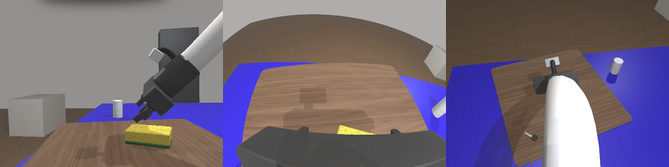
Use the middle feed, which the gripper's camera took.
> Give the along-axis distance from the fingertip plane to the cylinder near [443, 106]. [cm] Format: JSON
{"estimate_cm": 11.5}
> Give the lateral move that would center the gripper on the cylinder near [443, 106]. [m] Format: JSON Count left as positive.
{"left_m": -0.261}
